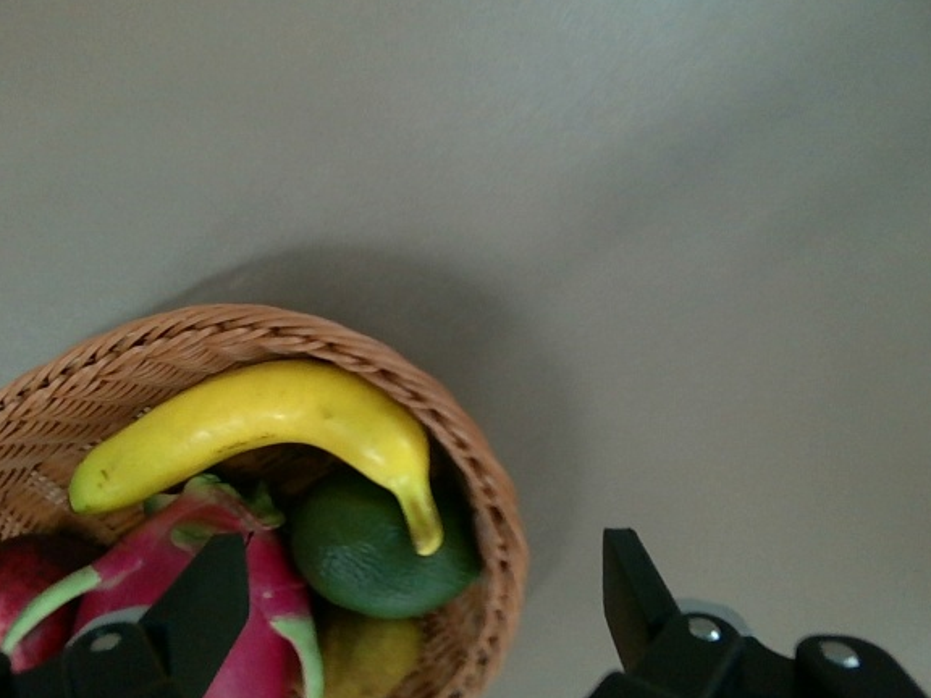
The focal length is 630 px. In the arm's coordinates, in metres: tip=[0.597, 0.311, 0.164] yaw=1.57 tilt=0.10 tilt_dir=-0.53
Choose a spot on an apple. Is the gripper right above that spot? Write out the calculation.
Apple: pixel (0, 579)
Going straight down, the gripper lands at: (450, 407)
Error right in the picture ≈ -0.209 m
Error up in the picture ≈ -0.083 m
Picture right, in the arm's axes = (cos(yaw), sin(yaw)) = (cos(1.57), sin(1.57)) = (0.001, 1.000)
Picture up, in the arm's axes = (-sin(yaw), cos(yaw)) = (-1.000, 0.001)
Move = error right × picture right + error up × picture up = -0.209 × (0.001, 1.000) + (-0.083) × (-1.000, 0.001) = (0.083, -0.209) m
New position = tip + move = (0.597, 0.311) + (0.083, -0.209) = (0.680, 0.102) m
Length of the move = √(0.083² + (-0.209)²) = 0.225 m
Lined up (within 0.02 m)? 0.225 ≥ 0.02, so no
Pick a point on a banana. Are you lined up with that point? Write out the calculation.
Banana: pixel (288, 401)
Going straight down, the gripper lands at: (450, 407)
Error right in the picture ≈ -0.072 m
Error up in the picture ≈ 0.000 m
Picture right, in the arm's axes = (cos(yaw), sin(yaw)) = (cos(1.57), sin(1.57)) = (0.001, 1.000)
Picture up, in the arm's axes = (-sin(yaw), cos(yaw)) = (-1.000, 0.001)
Move = error right × picture right + error up × picture up = -0.072 × (0.001, 1.000) + 0.000 × (-1.000, 0.001) = (0.000, -0.072) m
New position = tip + move = (0.597, 0.311) + (0.000, -0.072) = (0.597, 0.239) m
Length of the move = √(0.000² + (-0.072)²) = 0.072 m
Lined up (within 0.02 m)? 0.072 ≥ 0.02, so no
